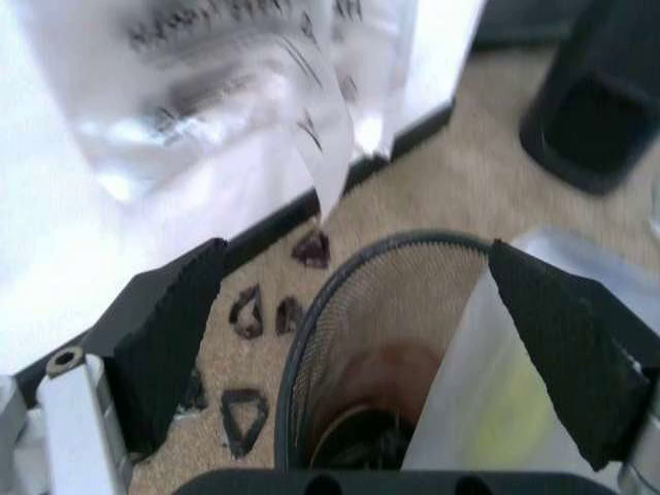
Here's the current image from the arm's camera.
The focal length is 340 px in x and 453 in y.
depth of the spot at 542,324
9.8cm from the camera.
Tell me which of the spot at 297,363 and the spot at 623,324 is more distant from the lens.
My answer is the spot at 297,363.
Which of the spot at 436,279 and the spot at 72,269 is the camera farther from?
That's the spot at 72,269.
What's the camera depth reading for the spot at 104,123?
Its depth is about 28.6cm.
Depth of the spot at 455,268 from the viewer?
Around 27.6cm.
